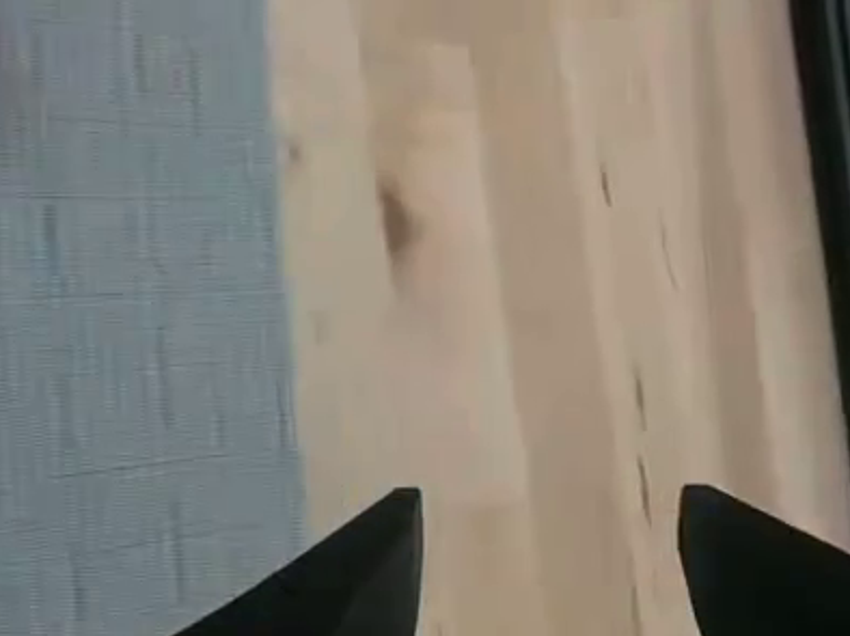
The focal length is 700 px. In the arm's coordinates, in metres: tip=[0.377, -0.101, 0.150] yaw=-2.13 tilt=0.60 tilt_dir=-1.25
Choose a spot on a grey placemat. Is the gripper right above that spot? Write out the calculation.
Grey placemat: pixel (44, 477)
Spot straight below the gripper: (341, 478)
Error right in the picture ≈ -0.092 m
Error up in the picture ≈ 0.002 m
Picture right, in the arm's axes = (cos(yaw), sin(yaw)) = (cos(-2.13), sin(-2.13)) = (-0.531, -0.848)
Picture up, in the arm's axes = (-sin(yaw), cos(yaw)) = (0.848, -0.531)
Move = error right * picture right + error up * picture up = -0.092 * (-0.531, -0.848) + 0.002 * (0.848, -0.531) = (0.051, 0.077) m
Goal = tip + move = (0.377, -0.101) + (0.051, 0.077) = (0.428, -0.024) m
Distance to move = sqrt(0.051^2 + 0.077^2) = 0.092 m
Lined up (within 0.02 m)? 0.092 >= 0.02, so no
